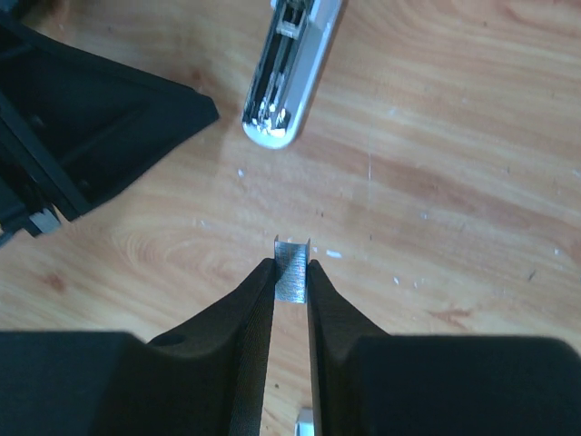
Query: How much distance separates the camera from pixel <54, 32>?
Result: 231 mm
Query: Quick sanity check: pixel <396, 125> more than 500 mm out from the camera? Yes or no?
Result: no
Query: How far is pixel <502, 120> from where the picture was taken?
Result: 186 mm
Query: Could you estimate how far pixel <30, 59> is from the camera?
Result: 142 mm
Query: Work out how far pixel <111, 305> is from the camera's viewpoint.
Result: 272 mm
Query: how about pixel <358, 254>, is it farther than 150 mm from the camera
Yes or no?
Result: yes
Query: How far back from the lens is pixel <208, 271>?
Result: 246 mm
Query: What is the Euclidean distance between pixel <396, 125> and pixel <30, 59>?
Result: 158 mm
